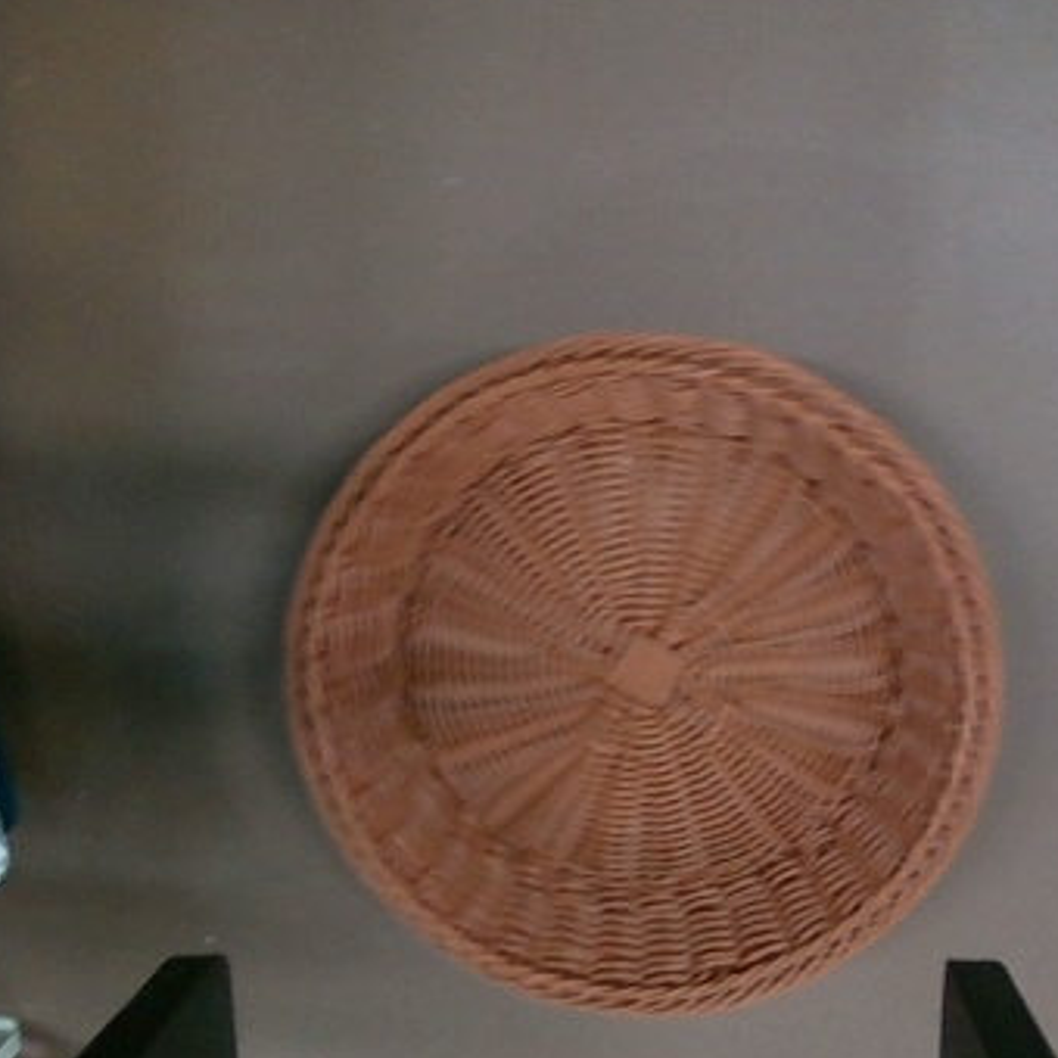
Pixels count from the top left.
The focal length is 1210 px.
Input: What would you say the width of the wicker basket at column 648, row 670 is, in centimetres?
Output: 28.9 cm
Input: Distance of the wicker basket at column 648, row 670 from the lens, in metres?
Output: 0.538 m
